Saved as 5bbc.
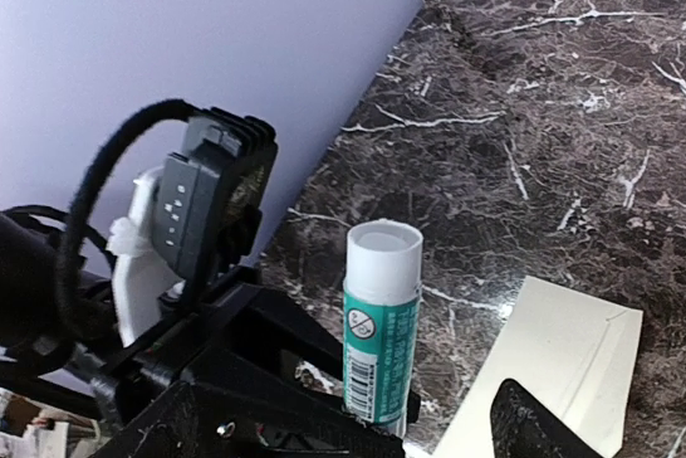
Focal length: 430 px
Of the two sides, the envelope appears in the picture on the right.
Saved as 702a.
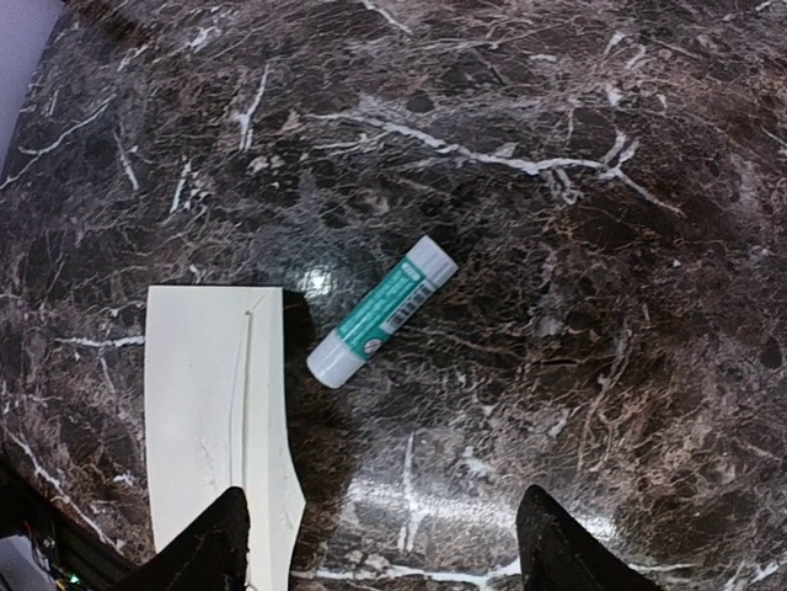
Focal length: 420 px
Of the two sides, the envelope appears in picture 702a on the left.
